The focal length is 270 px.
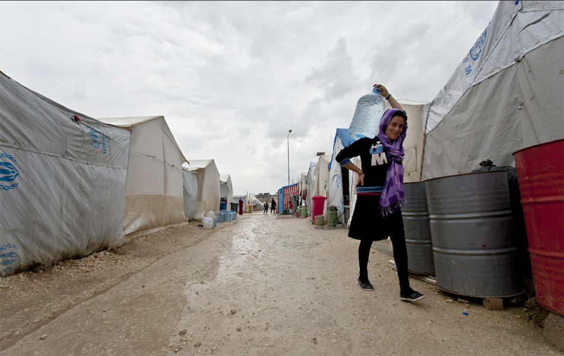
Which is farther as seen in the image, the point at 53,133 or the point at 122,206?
the point at 122,206

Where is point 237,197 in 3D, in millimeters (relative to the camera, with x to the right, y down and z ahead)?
(-5756, 2554, 35250)

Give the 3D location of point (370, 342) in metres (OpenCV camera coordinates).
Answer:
(0.57, 1.06, 1.78)

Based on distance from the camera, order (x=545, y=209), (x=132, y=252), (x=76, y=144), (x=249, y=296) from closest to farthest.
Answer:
(x=545, y=209) → (x=249, y=296) → (x=76, y=144) → (x=132, y=252)

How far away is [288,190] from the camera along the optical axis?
25.6 metres

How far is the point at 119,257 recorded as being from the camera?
454 cm

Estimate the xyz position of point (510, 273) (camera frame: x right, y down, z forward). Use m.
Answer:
(1.78, 0.74, 2.14)

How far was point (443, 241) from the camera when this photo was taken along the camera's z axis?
2375 millimetres

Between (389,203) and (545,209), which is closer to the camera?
(545,209)

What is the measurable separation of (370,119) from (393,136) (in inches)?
210

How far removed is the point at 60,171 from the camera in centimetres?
382

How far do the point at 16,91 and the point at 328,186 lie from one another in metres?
9.94

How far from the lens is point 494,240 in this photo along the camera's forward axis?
2.16m

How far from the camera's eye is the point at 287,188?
86.4ft

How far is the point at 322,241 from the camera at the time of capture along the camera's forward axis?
6215 mm

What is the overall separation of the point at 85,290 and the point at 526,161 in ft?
13.6

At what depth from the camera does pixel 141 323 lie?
2105 mm

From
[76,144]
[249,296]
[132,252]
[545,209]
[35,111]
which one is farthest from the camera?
[132,252]

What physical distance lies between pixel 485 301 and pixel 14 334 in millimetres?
3533

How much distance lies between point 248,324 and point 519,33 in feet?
13.0

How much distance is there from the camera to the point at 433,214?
2.50m

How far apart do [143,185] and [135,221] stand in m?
1.00
